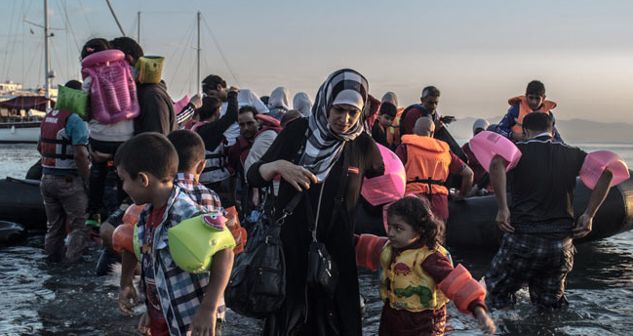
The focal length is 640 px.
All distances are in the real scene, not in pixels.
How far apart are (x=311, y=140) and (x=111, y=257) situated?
244 centimetres

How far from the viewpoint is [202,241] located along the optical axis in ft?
8.37

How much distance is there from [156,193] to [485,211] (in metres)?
6.77

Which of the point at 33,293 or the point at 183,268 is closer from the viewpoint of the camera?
the point at 183,268

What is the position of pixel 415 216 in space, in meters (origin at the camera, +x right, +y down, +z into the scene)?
(0.57, 0.27, 3.65)

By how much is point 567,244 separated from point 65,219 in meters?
5.98

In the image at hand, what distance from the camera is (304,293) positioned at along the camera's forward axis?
12.7 ft

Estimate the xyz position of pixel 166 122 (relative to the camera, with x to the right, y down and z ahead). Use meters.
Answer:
(-1.54, -0.46, 6.61)

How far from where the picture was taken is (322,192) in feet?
12.4

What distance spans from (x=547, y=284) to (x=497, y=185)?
935 millimetres

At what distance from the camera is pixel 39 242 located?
31.5 feet

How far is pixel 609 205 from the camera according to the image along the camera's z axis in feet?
28.6

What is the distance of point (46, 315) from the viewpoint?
18.8 feet

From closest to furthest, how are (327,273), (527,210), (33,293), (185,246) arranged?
1. (185,246)
2. (327,273)
3. (527,210)
4. (33,293)

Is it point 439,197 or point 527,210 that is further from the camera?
point 439,197

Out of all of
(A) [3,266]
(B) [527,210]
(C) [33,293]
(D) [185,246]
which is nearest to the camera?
(D) [185,246]

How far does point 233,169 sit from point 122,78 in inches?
87.1

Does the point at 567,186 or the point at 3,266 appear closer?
the point at 567,186

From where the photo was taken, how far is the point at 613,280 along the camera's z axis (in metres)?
7.59

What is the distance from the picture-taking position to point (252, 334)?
5.25m

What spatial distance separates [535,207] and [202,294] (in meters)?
3.17

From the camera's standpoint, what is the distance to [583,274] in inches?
311

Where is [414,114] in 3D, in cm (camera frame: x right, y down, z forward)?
(133, -73, 883)
